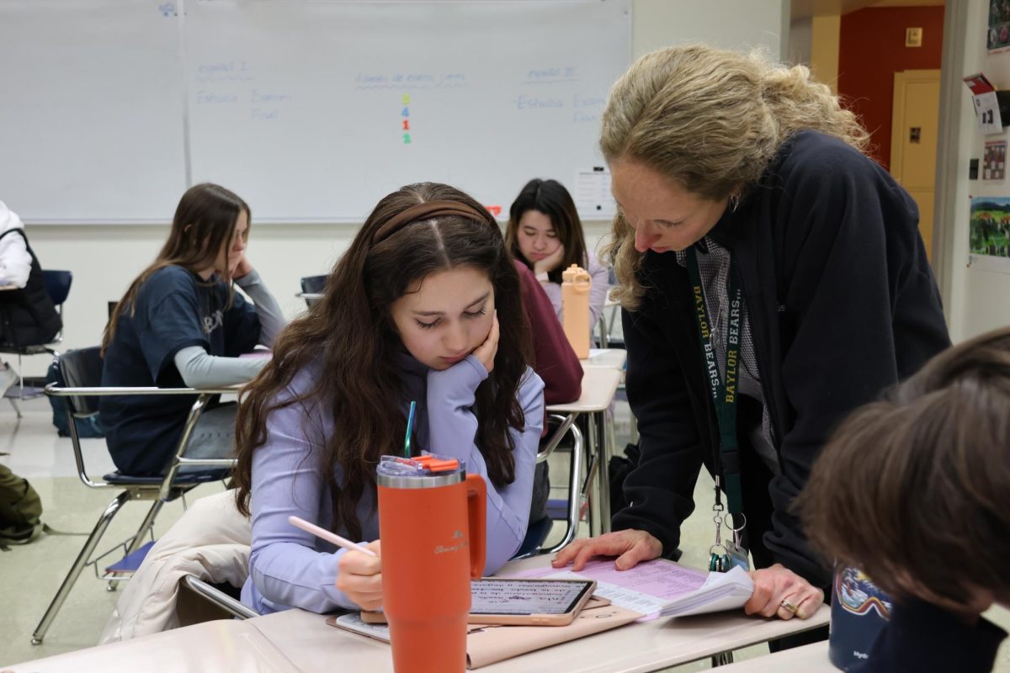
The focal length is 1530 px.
Hey, how wide's the white pencil at (328, 536)? Answer in m.
Answer: 0.01 meters
So how far is the white pencil at (328, 536) from the orange water bottle at (576, 308)? Answer in m.
Answer: 2.25 meters
Does the white pencil at (328, 536) or the orange water bottle at (576, 308) sit farther from the camera?
Answer: the orange water bottle
